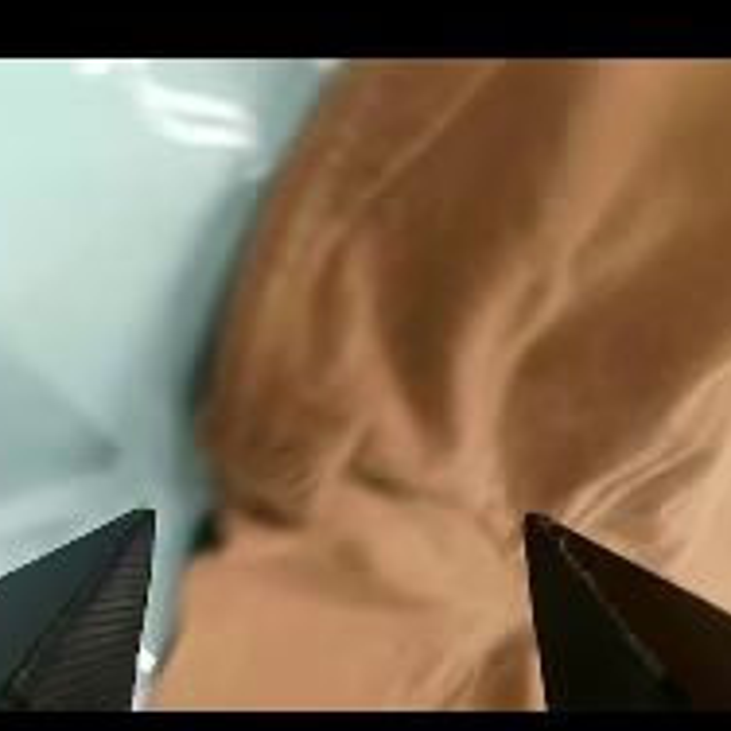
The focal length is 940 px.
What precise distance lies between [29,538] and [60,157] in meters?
0.069

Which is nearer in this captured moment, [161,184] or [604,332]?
[161,184]

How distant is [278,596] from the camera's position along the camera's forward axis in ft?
0.735

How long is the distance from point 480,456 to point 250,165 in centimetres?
11.8

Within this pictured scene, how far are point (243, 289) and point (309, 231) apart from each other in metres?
0.018

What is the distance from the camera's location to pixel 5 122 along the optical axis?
0.133 meters

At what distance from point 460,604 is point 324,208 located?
0.160m

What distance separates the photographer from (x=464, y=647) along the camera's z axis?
0.308m

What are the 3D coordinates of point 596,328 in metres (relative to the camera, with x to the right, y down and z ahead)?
(0.059, -0.009, 0.238)

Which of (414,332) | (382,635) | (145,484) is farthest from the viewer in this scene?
(382,635)

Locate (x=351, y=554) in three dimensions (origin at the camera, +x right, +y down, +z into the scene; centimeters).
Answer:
(-0.3, 4.9, 23.9)

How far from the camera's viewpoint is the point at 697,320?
234mm

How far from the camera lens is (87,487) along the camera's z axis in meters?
0.170

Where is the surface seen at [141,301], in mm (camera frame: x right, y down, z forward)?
(-39, -11, 162)

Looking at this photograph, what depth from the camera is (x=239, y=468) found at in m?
0.196

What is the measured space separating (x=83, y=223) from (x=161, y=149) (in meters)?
0.017

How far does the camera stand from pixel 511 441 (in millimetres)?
259

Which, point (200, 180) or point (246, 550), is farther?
point (246, 550)

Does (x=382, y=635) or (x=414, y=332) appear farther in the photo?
(x=382, y=635)

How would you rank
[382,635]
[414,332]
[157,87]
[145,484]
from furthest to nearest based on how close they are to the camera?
[382,635] → [414,332] → [145,484] → [157,87]

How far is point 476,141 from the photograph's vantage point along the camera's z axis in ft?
0.667

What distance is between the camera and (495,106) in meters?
0.201
